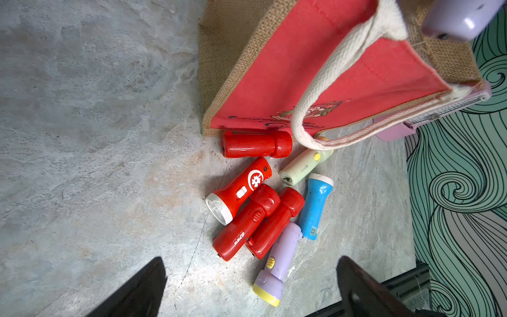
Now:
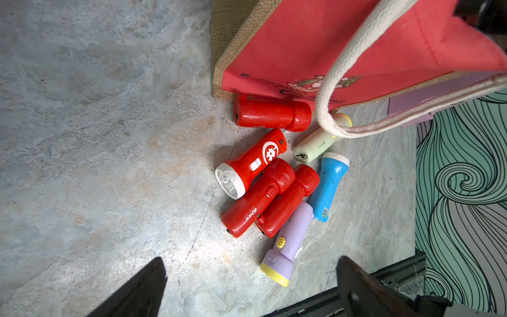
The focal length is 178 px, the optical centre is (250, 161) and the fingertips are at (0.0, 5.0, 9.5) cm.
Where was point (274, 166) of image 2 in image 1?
[260, 191]
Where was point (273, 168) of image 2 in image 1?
[259, 194]
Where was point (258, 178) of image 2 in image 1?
[246, 203]
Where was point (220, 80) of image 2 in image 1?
[207, 120]
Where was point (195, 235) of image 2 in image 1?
[190, 260]
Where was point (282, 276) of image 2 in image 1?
[273, 297]
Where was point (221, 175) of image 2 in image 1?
[211, 204]
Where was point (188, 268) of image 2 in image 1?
[184, 292]
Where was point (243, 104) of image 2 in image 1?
[228, 138]
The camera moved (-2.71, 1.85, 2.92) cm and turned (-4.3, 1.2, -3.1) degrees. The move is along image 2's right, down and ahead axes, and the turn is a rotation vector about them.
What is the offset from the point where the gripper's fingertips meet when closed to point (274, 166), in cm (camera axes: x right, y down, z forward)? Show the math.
In image 1: (260, 191)
Lens distortion: small
Corrected for the turn = (260, 191) rotated by (4.3, -1.2, 3.1) degrees = (255, 178)
Parallax in x = 255 - 274 = -19 px
Pixels from centre = 255 - 250 = 5 px
Depth = (focal length * move right - pixels from centre * move ahead) / parallax = (178 * (-2.71) - 5 * 2.92) / (-19) = (-482.38 - 14.6) / (-19) = -496.98 / (-19) = 26.2 cm
Right of the camera = (x - centre x) * depth / focal length = (274 - 250) * 26.2 / 178 = 3.5 cm
Down from the camera = (y - centre y) * depth / focal length = (166 - 161) * 26.2 / 178 = 0.7 cm
From the fingertips = (right, down, depth) - fingertips = (3.5, 0.7, 26.2) - (0.0, 5.0, 9.5) = (3.5, -4.3, 16.7) cm
Between the fingers? no
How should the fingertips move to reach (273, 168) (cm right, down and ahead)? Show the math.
In image 1: (259, 194)
Lens distortion: small
Corrected for the turn = (259, 194) rotated by (4.3, -1.2, 3.1) degrees = (254, 181)
Parallax in x = 254 - 273 = -19 px
Pixels from centre = 254 - 250 = 4 px
Depth = (focal length * move right - pixels from centre * move ahead) / parallax = (178 * (-2.71) - 4 * 2.92) / (-19) = (-482.38 - 11.68) / (-19) = -494.06 / (-19) = 26.0 cm
Right of the camera = (x - centre x) * depth / focal length = (273 - 250) * 26.0 / 178 = 3.4 cm
Down from the camera = (y - centre y) * depth / focal length = (168 - 161) * 26.0 / 178 = 1.0 cm
From the fingertips = (right, down, depth) - fingertips = (3.4, 1.0, 26.0) - (0.0, 5.0, 9.5) = (3.4, -4.0, 16.5) cm
Between the fingers? no
